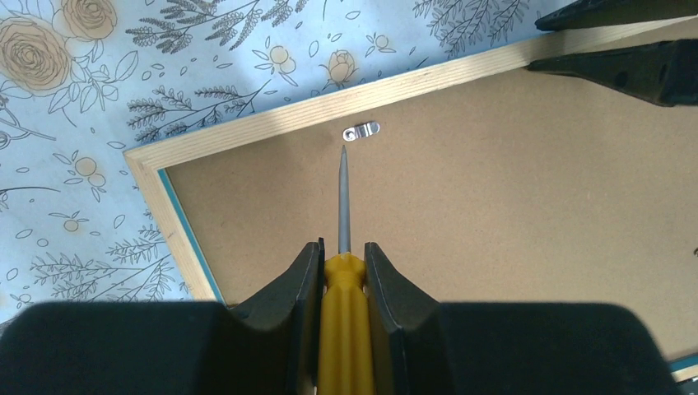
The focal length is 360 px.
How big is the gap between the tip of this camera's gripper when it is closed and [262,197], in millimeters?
103

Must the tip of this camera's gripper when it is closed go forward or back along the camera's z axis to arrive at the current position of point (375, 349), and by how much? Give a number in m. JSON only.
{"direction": "back", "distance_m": 0.068}

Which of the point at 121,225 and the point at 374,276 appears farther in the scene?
the point at 121,225

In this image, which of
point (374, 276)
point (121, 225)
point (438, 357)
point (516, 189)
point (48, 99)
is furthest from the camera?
point (516, 189)

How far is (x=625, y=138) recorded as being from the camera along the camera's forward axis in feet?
0.832

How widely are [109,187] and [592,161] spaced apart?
0.333 metres

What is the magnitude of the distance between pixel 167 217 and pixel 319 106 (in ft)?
0.382

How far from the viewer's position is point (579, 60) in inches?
7.17

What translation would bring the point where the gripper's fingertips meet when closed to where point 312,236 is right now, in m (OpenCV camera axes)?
(-0.024, 0.006, 0.095)

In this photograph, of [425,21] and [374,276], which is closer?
[374,276]

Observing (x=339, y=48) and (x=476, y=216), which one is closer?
(x=339, y=48)

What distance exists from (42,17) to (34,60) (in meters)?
0.024

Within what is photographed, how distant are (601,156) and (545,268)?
0.307 feet

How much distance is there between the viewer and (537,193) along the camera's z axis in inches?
10.12

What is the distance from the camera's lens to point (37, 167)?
0.215 metres

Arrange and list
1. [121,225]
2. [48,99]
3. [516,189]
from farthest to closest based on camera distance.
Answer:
1. [516,189]
2. [121,225]
3. [48,99]

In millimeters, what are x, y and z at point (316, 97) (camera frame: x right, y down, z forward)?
(-20, -62, 210)

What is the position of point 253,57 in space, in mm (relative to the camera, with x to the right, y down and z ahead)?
(-58, -87, 212)

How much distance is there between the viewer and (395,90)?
21.3cm

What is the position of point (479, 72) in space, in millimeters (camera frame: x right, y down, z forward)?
(79, -79, 217)

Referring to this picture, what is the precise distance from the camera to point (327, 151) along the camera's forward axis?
0.228 meters

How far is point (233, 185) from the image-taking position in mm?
228

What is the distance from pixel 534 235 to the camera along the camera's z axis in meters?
0.268

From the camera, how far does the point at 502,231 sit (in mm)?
263

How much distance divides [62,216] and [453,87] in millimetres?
265

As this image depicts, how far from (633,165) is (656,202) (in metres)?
0.042

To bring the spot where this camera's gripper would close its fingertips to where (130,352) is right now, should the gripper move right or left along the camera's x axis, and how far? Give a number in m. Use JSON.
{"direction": "left", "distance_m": 0.017}
